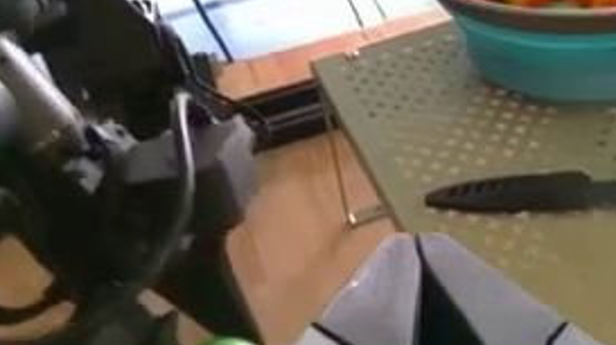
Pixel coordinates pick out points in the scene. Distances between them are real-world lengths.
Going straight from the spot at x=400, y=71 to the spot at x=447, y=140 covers 8.7 centimetres.
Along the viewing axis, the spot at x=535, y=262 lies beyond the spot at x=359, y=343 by 26.7 centimetres.
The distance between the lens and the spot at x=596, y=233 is 34.2 centimetres.
